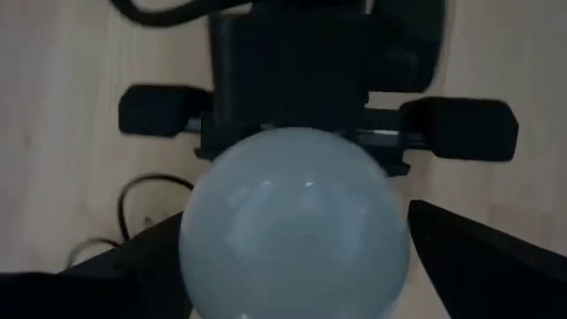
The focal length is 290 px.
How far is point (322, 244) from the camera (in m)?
0.06
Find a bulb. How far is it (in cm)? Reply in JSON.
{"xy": [294, 237], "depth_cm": 6.5}
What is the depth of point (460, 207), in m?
0.21
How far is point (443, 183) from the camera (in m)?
0.21
